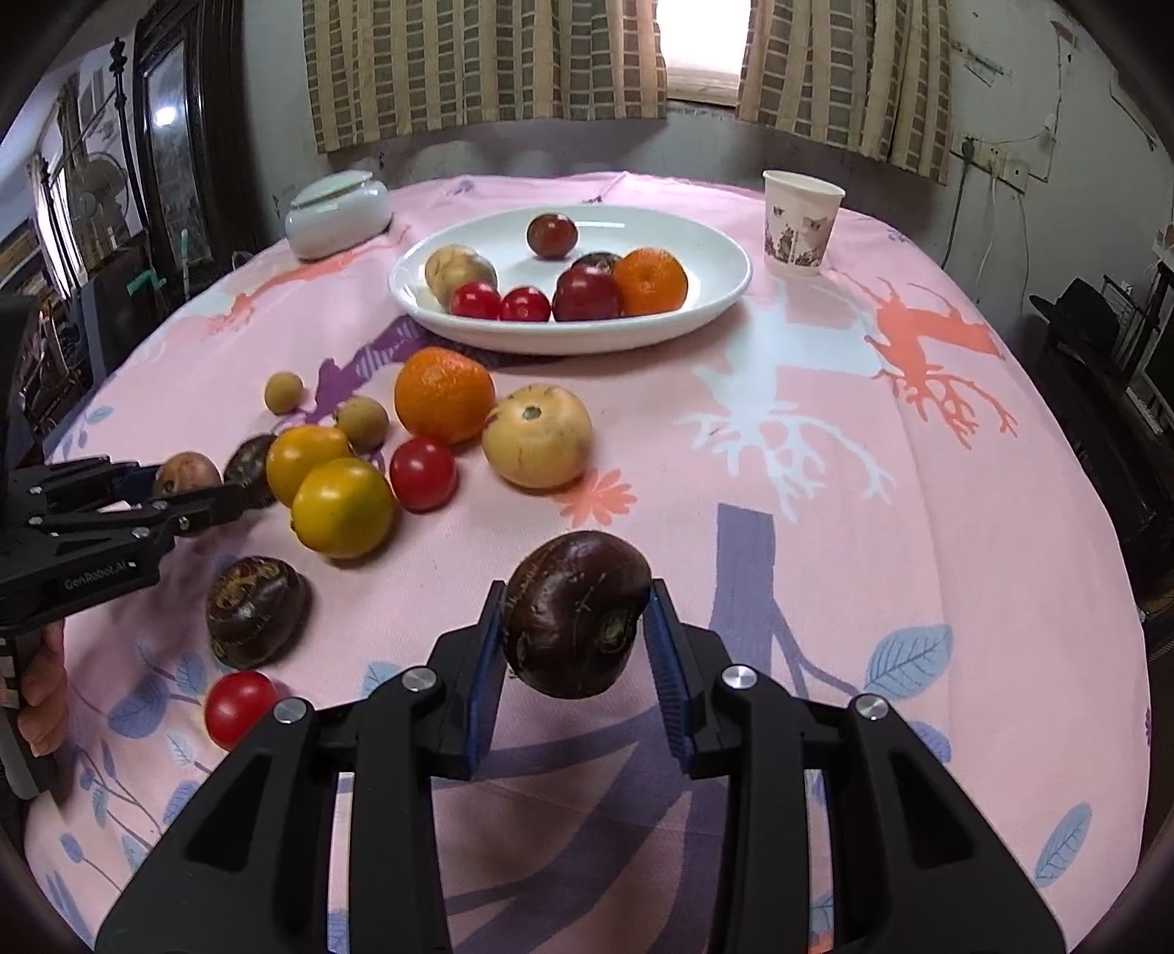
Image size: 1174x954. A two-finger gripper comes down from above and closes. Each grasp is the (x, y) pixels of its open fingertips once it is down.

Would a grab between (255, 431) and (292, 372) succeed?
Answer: Yes

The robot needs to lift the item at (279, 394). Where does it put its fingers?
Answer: [[255, 418], [317, 376]]

